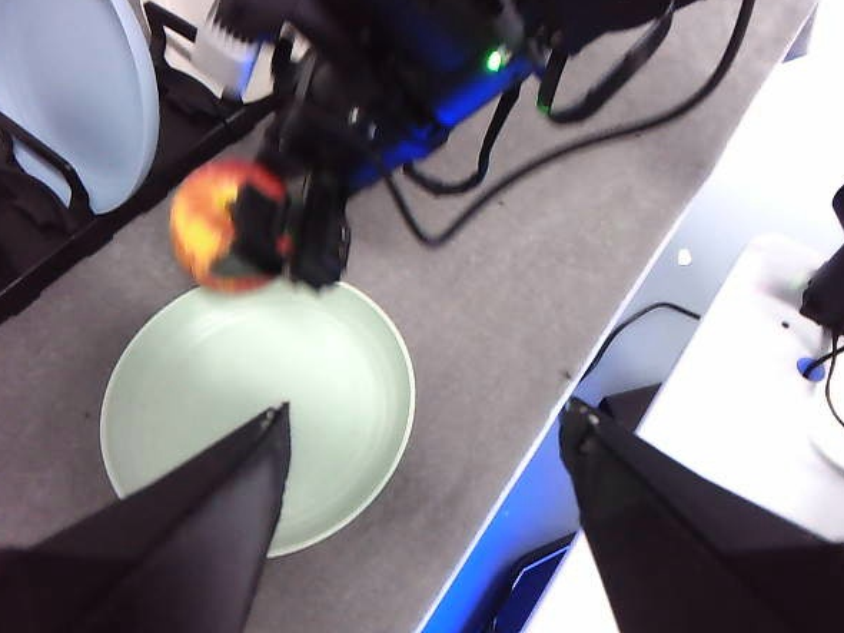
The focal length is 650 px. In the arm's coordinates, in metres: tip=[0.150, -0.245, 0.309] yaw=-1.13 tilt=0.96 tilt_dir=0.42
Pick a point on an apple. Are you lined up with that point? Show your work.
Apple: pixel (228, 225)
Spot straight below the gripper: (416, 630)
Error right in the picture: about -0.107 m
Error up in the picture: about 0.181 m
Picture right, in the arm's axes = (cos(yaw), sin(yaw)) = (cos(-1.13), sin(-1.13)) = (0.427, -0.904)
Picture up, in the arm's axes = (-sin(yaw), cos(yaw)) = (0.904, 0.427)
Move = error right * picture right + error up * picture up = -0.107 * (0.427, -0.904) + 0.181 * (0.904, 0.427) = (0.118, 0.174) m
Goal = tip + move = (0.150, -0.245) + (0.118, 0.174) = (0.268, -0.071) m
Length of the move = sqrt(0.118^2 + 0.174^2) = 0.210 m
Lined up (within 0.02 m)? 0.210 >= 0.02, so no
